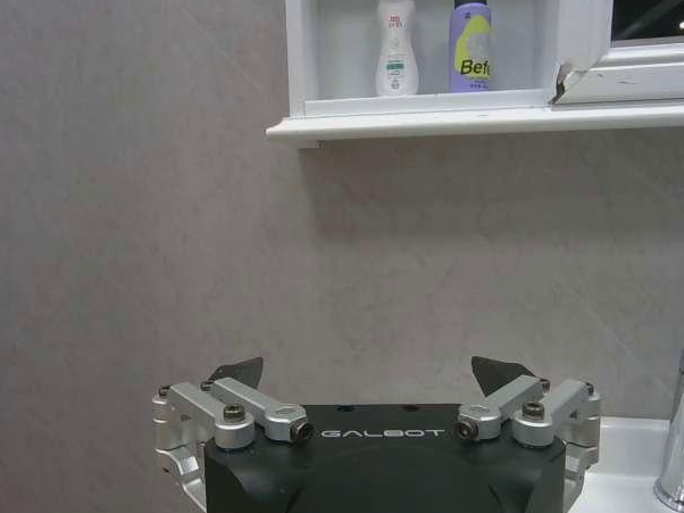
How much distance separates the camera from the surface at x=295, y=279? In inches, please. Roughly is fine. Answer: about 25 in
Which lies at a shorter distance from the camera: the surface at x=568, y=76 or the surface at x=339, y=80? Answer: the surface at x=568, y=76
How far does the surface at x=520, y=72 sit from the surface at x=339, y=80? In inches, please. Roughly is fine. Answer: about 9 in
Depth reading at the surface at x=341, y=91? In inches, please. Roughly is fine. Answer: about 23 in
